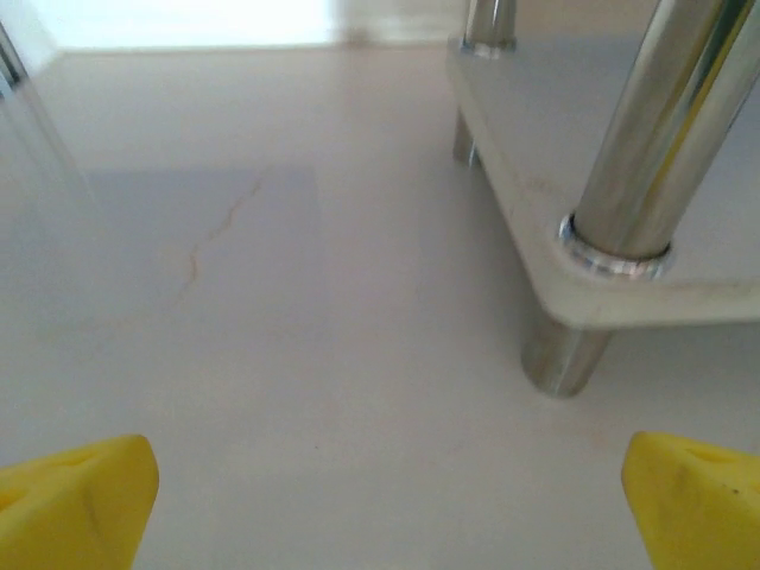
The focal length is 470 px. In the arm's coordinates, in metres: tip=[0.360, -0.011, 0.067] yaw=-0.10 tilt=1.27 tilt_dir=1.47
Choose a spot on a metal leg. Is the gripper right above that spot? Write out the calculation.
Metal leg: pixel (695, 70)
Spot straight below the gripper: (384, 552)
Error right in the image ≈ 0.058 m
Error up in the image ≈ 0.049 m
Image right, in the arm's axes = (cos(yaw), sin(yaw)) = (cos(-0.10), sin(-0.10)) = (0.995, -0.100)
Image up, in the arm's axes = (-sin(yaw), cos(yaw)) = (0.100, 0.995)
Move = error right × image right + error up × image up = 0.058 × (0.995, -0.100) + 0.049 × (0.100, 0.995) = (0.063, 0.043) m
Target = tip + move = (0.360, -0.011) + (0.063, 0.043) = (0.423, 0.032) m
Length of the move = √(0.063² + 0.043²) = 0.076 m
Lined up (within 0.02 m)? 0.076 ≥ 0.02, so no
